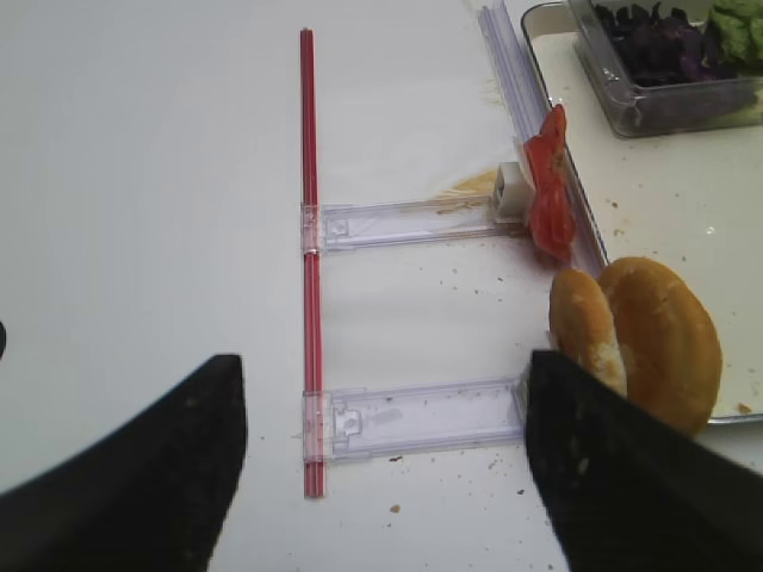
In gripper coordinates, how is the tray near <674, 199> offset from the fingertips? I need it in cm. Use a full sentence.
The TCP reaches the tray near <674, 199> after a tool-frame translation of 20 centimetres to the right, 4 centimetres down and 29 centimetres forward.
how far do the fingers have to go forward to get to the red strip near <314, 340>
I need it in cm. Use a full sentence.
The axial distance from the jaws to the red strip near <314, 340> is 21 centimetres.
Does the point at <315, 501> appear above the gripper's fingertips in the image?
No.
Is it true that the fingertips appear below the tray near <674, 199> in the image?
Yes.
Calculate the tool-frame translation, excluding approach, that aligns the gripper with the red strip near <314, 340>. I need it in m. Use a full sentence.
The alignment correction needed for the red strip near <314, 340> in the gripper's frame is 0.04 metres to the left and 0.11 metres down.
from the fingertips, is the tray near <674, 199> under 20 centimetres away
no
